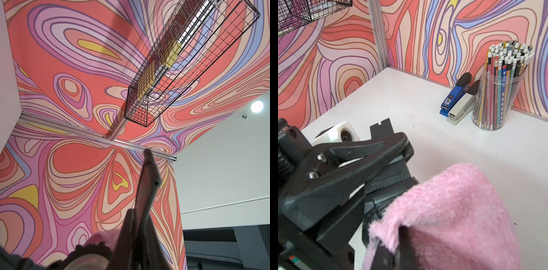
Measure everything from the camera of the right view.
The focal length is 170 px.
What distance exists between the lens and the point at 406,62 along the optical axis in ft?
2.37

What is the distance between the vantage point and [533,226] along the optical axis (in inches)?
13.39

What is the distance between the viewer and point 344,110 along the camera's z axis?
1.963 feet

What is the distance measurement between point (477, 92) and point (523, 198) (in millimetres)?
251

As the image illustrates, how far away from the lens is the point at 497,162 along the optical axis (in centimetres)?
42.9

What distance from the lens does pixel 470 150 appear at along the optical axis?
1.495ft

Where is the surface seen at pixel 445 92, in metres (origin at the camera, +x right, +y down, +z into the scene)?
(0.109, -0.138, 0.616)

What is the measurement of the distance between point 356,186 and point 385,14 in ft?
2.36

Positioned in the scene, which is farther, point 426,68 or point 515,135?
point 426,68

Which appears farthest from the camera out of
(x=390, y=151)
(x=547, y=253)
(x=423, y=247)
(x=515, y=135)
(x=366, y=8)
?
(x=366, y=8)

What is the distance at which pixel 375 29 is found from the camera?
2.228 feet

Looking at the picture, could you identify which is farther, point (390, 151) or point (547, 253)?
point (547, 253)

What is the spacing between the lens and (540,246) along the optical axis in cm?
32.0

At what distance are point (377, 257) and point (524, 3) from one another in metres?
0.55

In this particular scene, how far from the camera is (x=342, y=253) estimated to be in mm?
117

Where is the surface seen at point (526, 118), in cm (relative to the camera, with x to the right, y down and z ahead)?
(31.4, -4.3, 51.1)

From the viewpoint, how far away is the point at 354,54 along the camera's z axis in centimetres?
66.2

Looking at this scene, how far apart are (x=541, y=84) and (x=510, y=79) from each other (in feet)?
0.57

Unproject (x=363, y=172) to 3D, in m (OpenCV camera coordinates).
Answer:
(-0.031, 0.021, 0.104)

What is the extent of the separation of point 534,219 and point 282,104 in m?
0.72

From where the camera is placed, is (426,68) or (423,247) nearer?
(423,247)

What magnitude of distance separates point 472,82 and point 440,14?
8.62 inches

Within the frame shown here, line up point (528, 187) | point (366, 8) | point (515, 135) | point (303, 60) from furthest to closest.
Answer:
1. point (366, 8)
2. point (303, 60)
3. point (515, 135)
4. point (528, 187)
